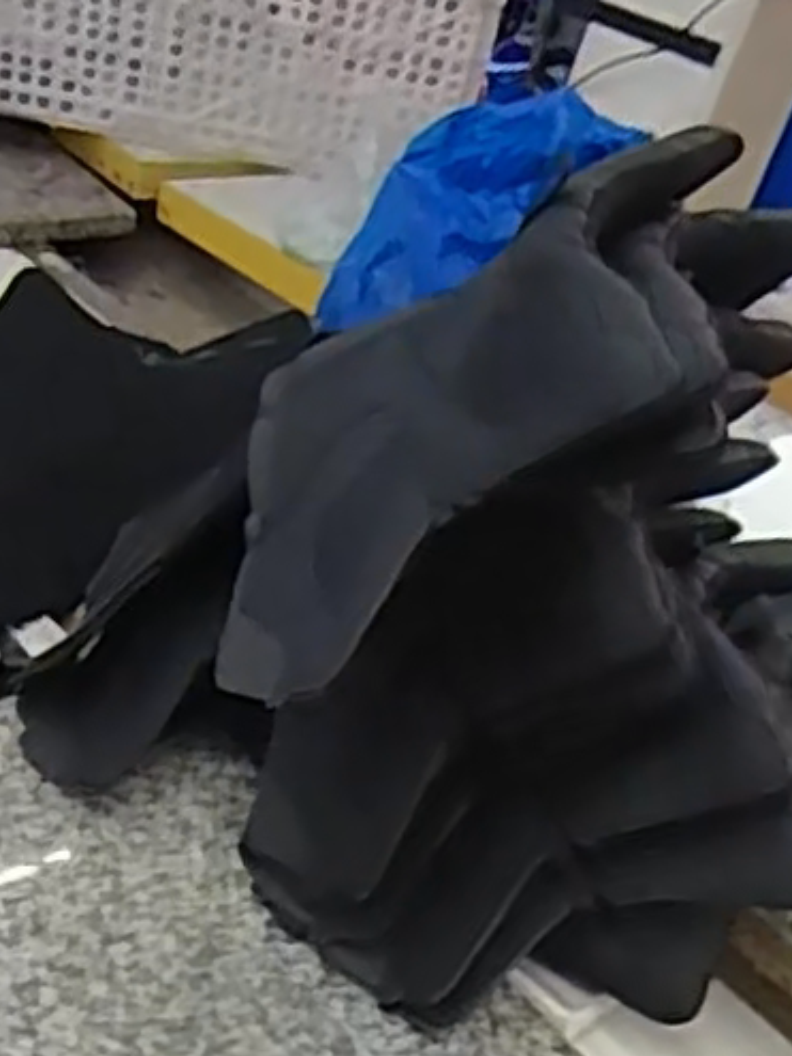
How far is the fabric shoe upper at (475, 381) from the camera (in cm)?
56.8
